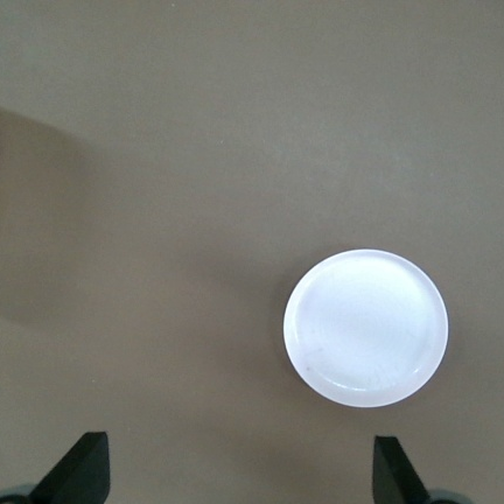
**How far away along the pointing direction is the small white plate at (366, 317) from the gripper fingertips? In cm, please. Number only.**
36.4

**Where does the small white plate sit laterally compared with the fingertips? In cm, please.**
right 12.2

